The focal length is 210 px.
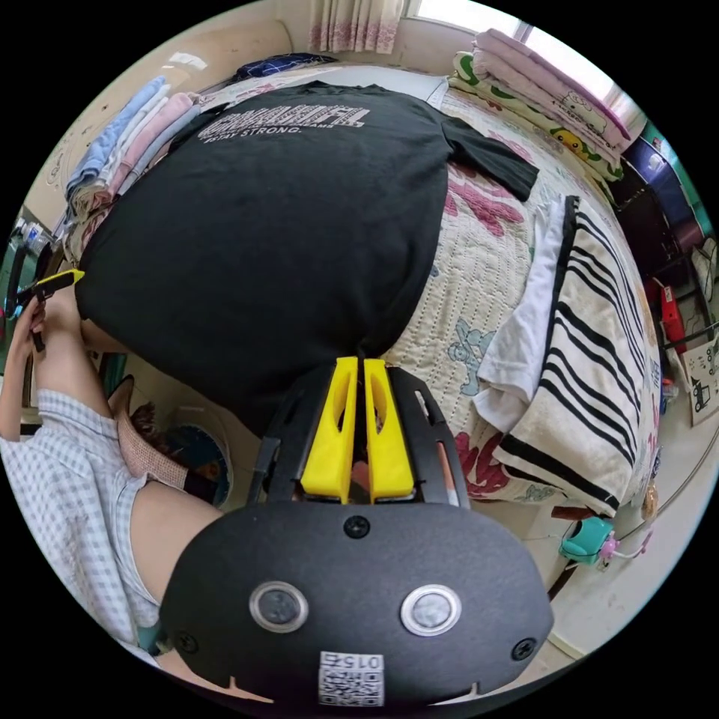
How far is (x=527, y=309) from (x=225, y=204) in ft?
1.339

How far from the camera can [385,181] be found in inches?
8.85

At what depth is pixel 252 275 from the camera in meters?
0.200

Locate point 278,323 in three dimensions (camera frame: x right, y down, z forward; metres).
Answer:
(-0.078, -0.042, 0.199)

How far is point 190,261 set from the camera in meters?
0.196

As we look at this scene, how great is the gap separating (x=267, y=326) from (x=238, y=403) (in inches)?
3.43

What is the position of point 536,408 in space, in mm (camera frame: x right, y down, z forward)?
(175, 42, 159)

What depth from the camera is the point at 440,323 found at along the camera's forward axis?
8.60 inches

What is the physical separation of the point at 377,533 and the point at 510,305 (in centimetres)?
29.1

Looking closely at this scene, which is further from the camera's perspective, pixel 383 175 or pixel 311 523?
pixel 383 175

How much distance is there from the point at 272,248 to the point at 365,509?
0.247 meters

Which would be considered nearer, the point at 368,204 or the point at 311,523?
the point at 311,523

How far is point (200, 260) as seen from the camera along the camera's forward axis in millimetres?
197

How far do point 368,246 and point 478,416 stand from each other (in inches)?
8.82

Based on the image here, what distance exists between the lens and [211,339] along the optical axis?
194 mm

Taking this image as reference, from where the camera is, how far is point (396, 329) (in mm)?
210

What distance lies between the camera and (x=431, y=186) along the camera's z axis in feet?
0.779

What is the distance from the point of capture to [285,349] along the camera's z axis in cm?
20.0

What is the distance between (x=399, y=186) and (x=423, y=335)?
0.701 ft

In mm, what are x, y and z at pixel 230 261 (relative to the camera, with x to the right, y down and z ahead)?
(-143, -118, 199)
